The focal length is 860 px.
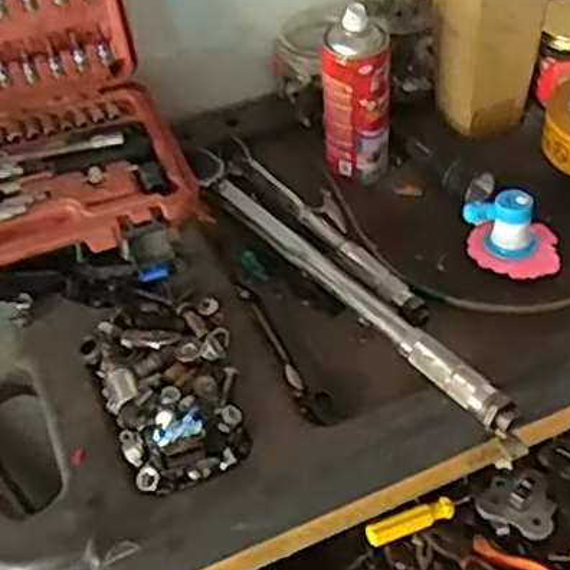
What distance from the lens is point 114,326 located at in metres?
0.745

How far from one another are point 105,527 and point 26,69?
1.362 feet

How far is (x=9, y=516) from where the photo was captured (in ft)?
2.118

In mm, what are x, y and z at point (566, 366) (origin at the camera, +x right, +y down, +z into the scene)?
(240, 69, 713)

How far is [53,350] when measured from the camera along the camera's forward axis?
735 millimetres

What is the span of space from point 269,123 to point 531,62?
0.284 metres

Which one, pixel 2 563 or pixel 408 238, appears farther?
pixel 408 238

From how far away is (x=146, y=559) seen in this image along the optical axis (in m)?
0.627

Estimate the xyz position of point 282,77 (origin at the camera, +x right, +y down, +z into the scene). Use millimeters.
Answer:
(-1, -220, 923)

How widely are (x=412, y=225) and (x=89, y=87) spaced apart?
32.8 centimetres

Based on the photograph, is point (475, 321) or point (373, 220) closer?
point (475, 321)

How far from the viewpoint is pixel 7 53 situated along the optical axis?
0.786 metres

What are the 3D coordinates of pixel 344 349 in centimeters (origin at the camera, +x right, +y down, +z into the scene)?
(5.2, 5.5, 74.0)

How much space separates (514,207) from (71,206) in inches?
15.31

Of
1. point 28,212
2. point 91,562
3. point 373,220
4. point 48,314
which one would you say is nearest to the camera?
point 91,562

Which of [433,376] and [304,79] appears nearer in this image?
[433,376]

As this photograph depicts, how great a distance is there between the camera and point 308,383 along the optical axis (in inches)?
28.37

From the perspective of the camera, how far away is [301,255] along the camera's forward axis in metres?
0.787

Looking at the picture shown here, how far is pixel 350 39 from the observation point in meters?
0.780

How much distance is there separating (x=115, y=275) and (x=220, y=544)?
26.7 cm

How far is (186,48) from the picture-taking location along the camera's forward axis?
0.903 metres

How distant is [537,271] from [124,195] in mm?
374

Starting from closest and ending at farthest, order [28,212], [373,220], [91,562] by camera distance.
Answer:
[91,562] → [28,212] → [373,220]
